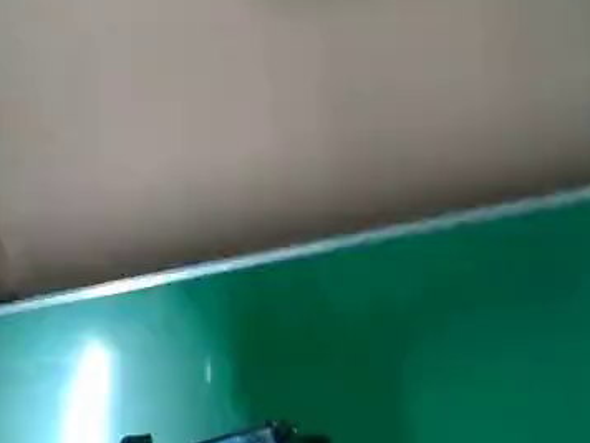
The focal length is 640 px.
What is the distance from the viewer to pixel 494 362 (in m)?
0.196

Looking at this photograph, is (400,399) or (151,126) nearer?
(400,399)

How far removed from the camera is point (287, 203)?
0.873 ft

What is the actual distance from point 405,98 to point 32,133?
0.157 meters

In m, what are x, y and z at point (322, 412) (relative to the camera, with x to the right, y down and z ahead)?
(0.008, 0.060, 0.200)

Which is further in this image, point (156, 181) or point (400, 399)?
point (156, 181)

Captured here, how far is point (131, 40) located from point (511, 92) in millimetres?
156

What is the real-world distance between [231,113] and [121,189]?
0.056 m

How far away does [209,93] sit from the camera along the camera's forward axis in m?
0.265

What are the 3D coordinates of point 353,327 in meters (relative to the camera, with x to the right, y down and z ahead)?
(0.018, 0.033, 0.198)

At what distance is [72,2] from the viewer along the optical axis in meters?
0.267

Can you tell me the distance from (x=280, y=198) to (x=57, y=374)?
0.366ft

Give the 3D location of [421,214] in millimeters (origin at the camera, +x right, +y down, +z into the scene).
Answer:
(51, -3, 261)

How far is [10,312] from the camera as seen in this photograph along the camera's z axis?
20.2 centimetres

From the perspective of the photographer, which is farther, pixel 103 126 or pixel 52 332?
pixel 103 126

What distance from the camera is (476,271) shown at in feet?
0.641

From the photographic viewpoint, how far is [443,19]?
259 mm

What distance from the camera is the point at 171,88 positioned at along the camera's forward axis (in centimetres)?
26.6

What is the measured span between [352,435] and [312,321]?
0.038 meters

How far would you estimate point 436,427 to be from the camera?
19.8 cm

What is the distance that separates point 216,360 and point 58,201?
0.382ft
